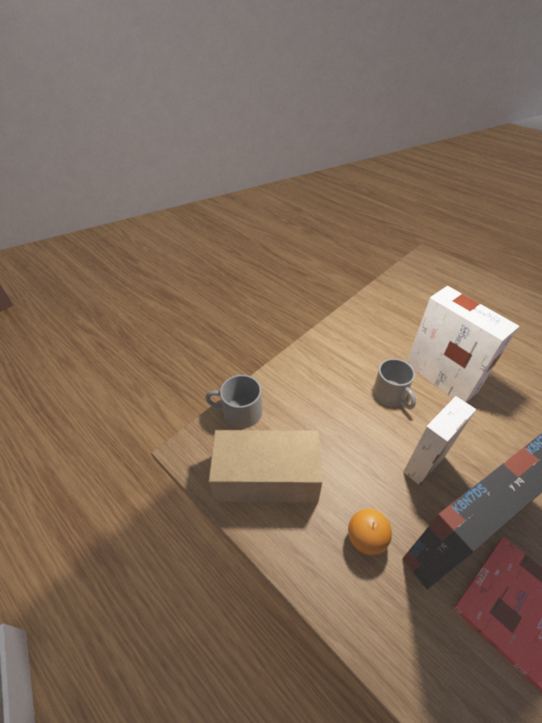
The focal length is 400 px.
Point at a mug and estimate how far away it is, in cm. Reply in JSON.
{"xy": [239, 396], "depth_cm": 90.6}
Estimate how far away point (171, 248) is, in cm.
256.2
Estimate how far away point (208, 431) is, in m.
0.854
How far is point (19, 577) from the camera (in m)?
1.299
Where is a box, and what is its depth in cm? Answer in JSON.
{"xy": [266, 466], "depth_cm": 70.4}
